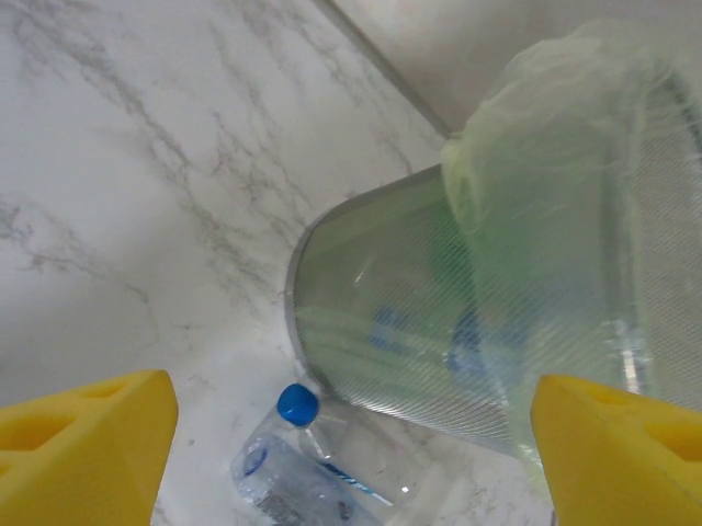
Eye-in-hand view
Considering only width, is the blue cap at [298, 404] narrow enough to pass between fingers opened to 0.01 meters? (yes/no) No
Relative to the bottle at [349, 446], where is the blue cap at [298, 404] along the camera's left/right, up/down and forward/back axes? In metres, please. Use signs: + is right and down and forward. [-0.041, -0.039, -0.013]
